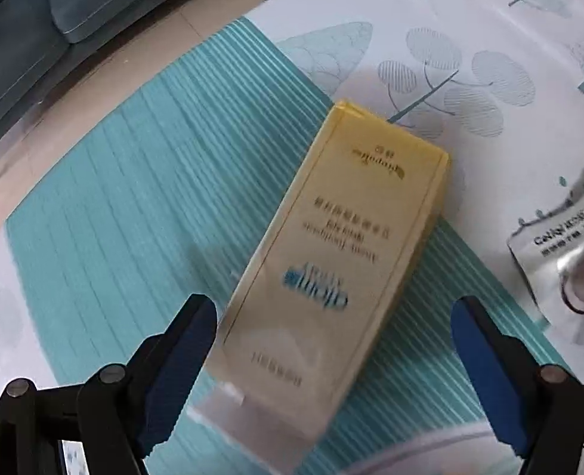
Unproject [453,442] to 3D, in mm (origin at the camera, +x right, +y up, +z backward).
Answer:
(67, -93, -132)

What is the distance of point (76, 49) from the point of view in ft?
3.006

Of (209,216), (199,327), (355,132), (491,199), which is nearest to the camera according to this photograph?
(199,327)

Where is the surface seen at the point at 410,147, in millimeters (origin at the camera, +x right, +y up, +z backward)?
(43, 33, -126)

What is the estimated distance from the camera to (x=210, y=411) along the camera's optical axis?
0.399 feet

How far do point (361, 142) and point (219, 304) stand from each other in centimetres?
9.5

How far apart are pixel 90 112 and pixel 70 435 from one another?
4.176ft

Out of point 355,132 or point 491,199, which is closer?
point 355,132

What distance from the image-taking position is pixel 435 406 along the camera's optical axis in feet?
0.451

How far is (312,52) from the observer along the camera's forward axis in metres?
0.191

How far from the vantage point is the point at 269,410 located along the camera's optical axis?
113 mm

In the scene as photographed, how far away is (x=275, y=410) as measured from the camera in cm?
11.3

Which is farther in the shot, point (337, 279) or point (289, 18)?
point (289, 18)

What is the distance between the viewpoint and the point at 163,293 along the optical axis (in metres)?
0.172

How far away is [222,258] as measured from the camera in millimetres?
171

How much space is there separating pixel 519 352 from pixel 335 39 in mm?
188

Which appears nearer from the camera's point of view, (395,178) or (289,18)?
(395,178)

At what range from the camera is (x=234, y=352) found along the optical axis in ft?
0.391

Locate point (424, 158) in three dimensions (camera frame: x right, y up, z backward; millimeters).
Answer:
(48, 28, -124)

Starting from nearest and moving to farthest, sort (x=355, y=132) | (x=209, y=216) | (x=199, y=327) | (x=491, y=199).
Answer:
(x=199, y=327) < (x=355, y=132) < (x=491, y=199) < (x=209, y=216)

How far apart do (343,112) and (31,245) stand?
209 mm

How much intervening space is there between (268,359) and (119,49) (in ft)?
4.579
